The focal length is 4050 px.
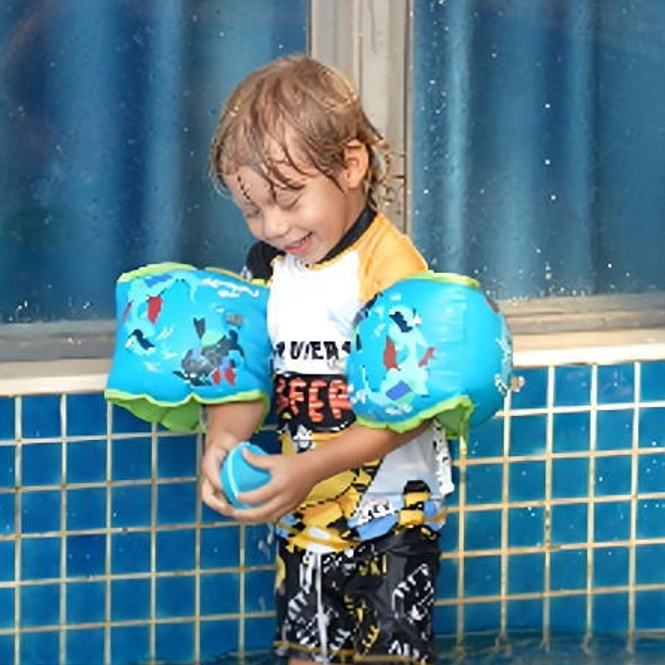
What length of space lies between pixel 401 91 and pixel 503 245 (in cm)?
48

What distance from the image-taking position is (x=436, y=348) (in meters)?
7.22

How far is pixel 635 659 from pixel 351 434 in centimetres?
153

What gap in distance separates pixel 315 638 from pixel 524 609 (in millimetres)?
849

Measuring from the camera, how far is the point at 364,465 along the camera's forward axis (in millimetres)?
7698

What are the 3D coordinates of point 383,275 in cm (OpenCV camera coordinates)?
(10, -11, 749)

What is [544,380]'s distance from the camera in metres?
8.54

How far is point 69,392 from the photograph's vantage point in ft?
26.5

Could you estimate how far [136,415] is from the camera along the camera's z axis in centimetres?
792

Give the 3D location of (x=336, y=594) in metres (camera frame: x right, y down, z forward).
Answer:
(0.01, 0.51, 7.92)

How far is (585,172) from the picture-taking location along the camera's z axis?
8849 millimetres

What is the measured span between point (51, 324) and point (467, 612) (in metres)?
1.09

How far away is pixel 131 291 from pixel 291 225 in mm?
537

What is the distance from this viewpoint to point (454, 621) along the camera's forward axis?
8.65 m

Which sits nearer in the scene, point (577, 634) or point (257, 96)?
point (257, 96)

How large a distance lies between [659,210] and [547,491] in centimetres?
77

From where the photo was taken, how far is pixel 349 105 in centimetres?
737

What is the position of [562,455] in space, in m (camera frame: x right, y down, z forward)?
(0.49, 0.26, 8.63)

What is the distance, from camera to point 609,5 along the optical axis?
8.76 metres

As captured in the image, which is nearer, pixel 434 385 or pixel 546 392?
pixel 434 385
